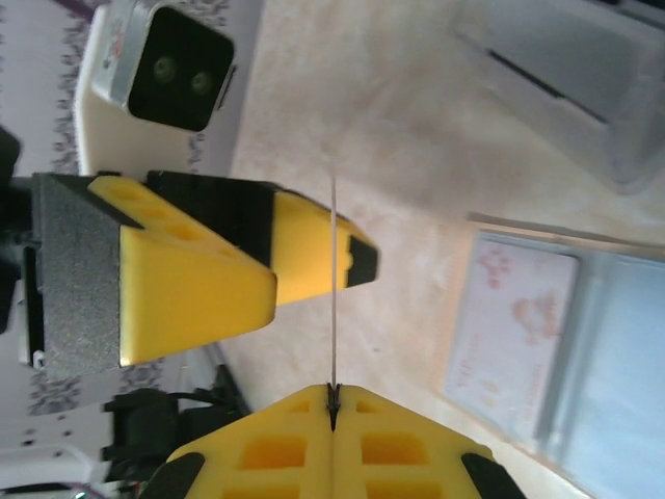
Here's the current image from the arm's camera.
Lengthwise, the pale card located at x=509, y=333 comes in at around 8.9 centimetres.
